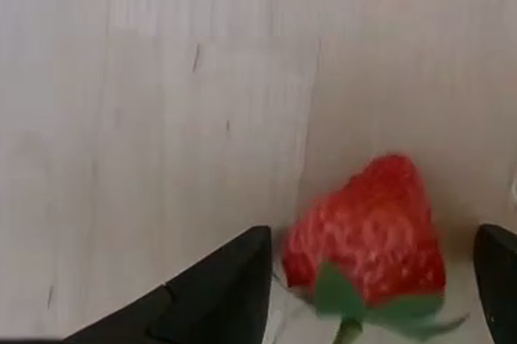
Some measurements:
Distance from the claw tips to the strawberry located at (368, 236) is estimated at 2.4 cm.
